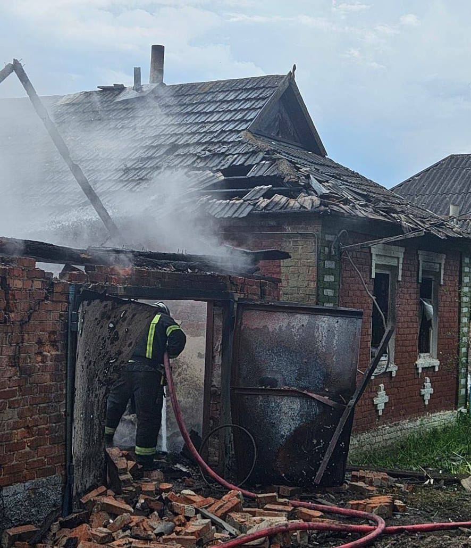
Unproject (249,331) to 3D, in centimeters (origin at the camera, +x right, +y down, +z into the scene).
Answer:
(14, 59, 737)

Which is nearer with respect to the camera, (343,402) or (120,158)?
(343,402)

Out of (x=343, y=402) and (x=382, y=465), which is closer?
(x=343, y=402)

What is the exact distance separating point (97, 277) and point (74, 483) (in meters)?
1.75

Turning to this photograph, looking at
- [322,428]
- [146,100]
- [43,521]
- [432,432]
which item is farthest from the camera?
[146,100]

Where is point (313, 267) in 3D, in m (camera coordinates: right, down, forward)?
(1.00, -0.09, 9.23)

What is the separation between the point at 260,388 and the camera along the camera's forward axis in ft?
23.5

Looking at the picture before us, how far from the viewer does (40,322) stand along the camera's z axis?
5.74 m

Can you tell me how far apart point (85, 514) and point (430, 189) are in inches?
724

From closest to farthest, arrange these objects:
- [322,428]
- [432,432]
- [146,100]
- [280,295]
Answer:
[322,428], [280,295], [432,432], [146,100]

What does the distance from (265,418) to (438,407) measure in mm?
6630

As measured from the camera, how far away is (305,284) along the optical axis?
30.4 ft

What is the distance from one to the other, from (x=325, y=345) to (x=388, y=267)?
4.11 meters

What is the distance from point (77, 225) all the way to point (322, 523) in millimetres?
5830

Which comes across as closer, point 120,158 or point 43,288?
point 43,288

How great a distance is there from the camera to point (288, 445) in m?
7.11

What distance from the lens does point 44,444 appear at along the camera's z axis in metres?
5.77

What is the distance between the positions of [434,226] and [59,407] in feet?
23.8

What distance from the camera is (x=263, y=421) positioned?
7.14 metres

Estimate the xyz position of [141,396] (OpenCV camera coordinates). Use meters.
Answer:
(-0.92, 1.20, 7.03)

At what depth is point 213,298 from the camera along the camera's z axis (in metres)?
7.51

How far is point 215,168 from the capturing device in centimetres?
1079

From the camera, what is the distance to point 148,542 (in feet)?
17.5
